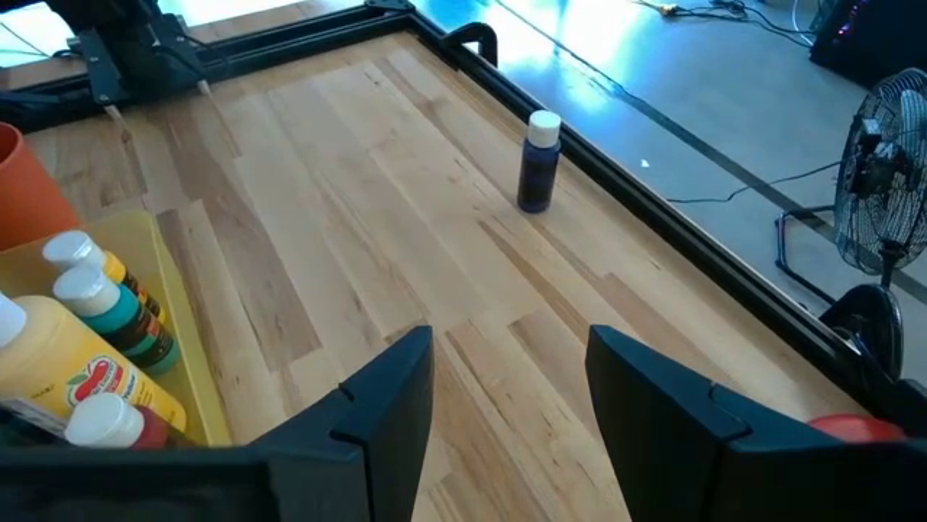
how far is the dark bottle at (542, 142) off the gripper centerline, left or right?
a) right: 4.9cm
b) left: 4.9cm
a
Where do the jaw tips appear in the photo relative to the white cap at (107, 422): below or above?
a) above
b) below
a
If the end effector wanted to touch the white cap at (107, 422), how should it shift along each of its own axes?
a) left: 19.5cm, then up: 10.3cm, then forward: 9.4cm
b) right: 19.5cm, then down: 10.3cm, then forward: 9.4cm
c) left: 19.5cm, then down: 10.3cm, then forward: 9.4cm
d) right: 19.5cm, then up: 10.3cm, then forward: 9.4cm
c
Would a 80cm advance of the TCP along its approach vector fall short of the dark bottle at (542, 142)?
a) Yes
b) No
b
